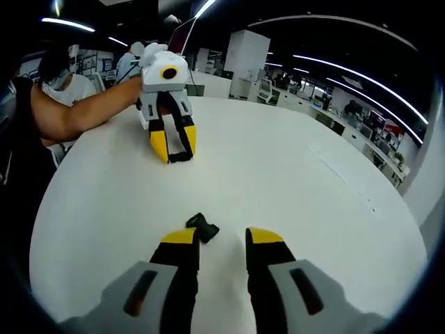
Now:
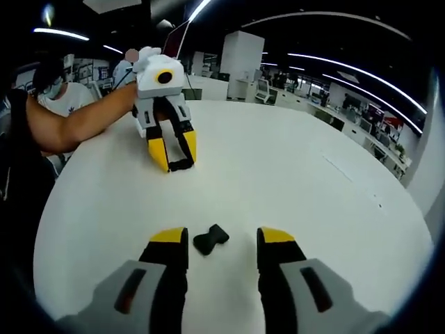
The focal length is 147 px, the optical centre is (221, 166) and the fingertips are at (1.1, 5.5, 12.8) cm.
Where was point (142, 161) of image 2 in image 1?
[144, 152]
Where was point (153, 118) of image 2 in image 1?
[156, 111]
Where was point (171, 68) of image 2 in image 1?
[176, 65]
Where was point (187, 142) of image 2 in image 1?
[187, 136]
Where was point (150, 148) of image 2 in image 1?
[152, 140]
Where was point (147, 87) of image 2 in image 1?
[152, 81]
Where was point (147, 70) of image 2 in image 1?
[153, 66]
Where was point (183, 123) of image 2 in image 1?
[184, 118]
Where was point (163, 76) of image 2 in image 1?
[168, 72]
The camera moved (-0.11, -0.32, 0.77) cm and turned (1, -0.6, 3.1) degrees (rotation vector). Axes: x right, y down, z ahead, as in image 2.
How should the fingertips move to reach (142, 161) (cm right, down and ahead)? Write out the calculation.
Same point in image 1: (144, 152)
Lens distortion: small
Without the rotation = (144, 152) rotated by (-1, 0.6, -3.1) degrees = (145, 159)
Shift in x = 145 − 142 = 3 px, too small to triangulate
Estimated depth ≈ 20.8 cm
Right of the camera ≈ -12.4 cm
Down from the camera ≈ -0.7 cm
Offset = (right, down, depth) − fingertips = (-12.4, -0.7, 20.8) − (1.1, 5.5, 12.8) = (-13.5, -6.2, 8.0) cm
If I closed now, would that point be between the fingertips? no
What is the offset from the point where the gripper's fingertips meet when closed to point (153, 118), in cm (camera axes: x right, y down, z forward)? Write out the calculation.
Same point in image 1: (156, 111)
Lens distortion: too large to triangulate
Estimated depth ≈ 19.7 cm
Right of the camera ≈ -10.3 cm
Down from the camera ≈ -7.2 cm
Offset = (right, down, depth) − fingertips = (-10.3, -7.2, 19.7) − (1.1, 5.5, 12.8) = (-11.4, -12.7, 6.9) cm
If I closed now, would that point be between the fingertips? no
